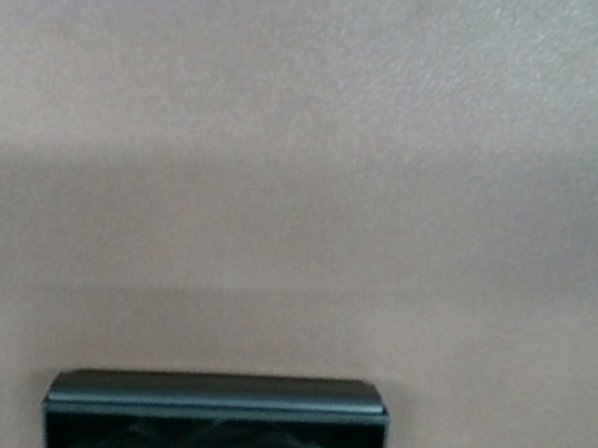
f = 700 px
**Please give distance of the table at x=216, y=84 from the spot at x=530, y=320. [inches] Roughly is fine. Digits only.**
3

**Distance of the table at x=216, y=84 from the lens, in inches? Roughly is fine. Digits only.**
6

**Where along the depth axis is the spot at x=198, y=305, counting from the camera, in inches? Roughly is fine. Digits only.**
6

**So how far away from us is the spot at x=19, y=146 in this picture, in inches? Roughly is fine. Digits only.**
6

